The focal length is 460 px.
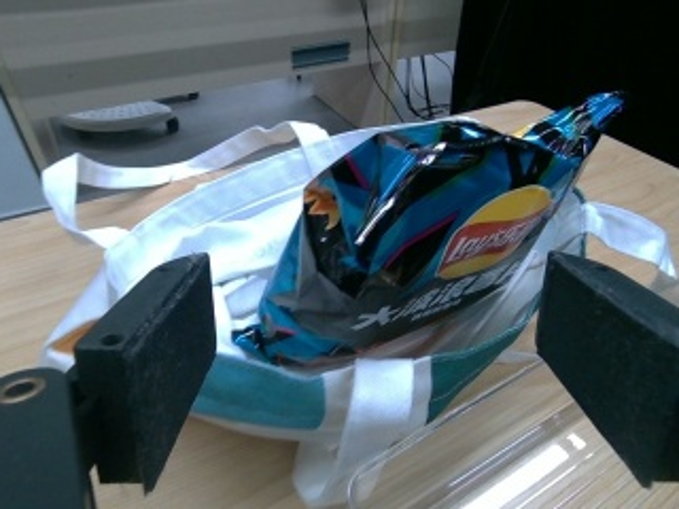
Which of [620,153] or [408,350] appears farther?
[620,153]

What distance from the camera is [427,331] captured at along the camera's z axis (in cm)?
25.4

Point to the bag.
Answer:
(230, 227)

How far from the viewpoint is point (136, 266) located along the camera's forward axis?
0.29m

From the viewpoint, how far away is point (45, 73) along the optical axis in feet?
3.83

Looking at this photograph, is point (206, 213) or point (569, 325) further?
point (206, 213)

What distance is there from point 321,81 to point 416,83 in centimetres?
41.9

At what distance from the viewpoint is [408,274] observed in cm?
19.1

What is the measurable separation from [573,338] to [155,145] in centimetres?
181.2

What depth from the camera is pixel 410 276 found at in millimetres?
192

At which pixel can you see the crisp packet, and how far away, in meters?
(421, 240), 0.181 meters

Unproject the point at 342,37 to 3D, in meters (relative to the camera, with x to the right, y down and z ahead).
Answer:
(0.010, -0.696, 1.463)

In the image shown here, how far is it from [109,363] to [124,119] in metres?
1.82

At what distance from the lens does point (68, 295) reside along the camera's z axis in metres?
0.35

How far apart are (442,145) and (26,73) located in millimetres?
1362

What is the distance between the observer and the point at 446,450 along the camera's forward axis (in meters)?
0.27

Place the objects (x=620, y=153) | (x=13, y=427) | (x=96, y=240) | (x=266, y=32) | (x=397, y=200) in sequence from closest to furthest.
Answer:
(x=13, y=427) < (x=397, y=200) < (x=96, y=240) < (x=620, y=153) < (x=266, y=32)

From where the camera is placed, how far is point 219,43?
51.84 inches

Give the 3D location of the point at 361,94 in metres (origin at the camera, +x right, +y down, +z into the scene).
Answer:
(0.084, -0.611, 1.752)
